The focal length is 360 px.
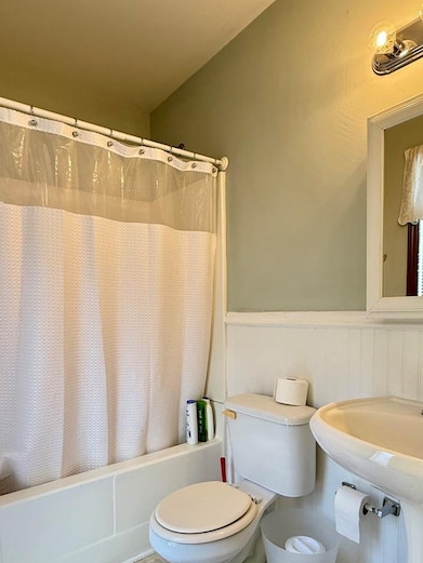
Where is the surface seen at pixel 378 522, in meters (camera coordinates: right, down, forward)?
(0.59, 0.85, 1.14)

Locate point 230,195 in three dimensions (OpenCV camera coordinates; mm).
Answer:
(94, -401, 1880)

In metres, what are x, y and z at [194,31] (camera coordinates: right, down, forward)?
(-0.08, -1.09, 1.84)

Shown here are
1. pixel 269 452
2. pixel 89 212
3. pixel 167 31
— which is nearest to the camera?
pixel 269 452

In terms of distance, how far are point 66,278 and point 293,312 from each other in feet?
3.11

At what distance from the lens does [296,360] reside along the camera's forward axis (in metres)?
1.45

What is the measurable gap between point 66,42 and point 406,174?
163cm

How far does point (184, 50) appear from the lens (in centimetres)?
195

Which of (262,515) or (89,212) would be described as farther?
(89,212)

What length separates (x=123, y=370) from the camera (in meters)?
1.59

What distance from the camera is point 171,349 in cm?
173

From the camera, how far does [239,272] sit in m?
1.79

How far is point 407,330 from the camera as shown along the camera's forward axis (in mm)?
1138

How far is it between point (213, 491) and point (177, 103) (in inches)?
80.6

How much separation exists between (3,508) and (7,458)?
0.65 ft

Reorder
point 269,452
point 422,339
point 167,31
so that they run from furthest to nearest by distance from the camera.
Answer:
point 167,31 > point 269,452 > point 422,339

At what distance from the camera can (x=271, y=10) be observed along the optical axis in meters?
1.72

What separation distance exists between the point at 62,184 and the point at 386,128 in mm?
1179

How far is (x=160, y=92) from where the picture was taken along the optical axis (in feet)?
7.40

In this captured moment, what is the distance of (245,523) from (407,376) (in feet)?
2.38

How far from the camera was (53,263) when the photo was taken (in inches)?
55.9

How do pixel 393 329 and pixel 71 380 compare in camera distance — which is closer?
pixel 393 329

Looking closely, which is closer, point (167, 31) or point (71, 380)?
point (71, 380)
